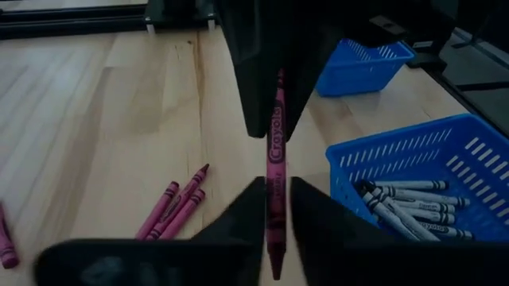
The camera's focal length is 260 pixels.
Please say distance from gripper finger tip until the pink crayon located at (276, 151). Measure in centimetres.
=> The gap is 1.7 cm.
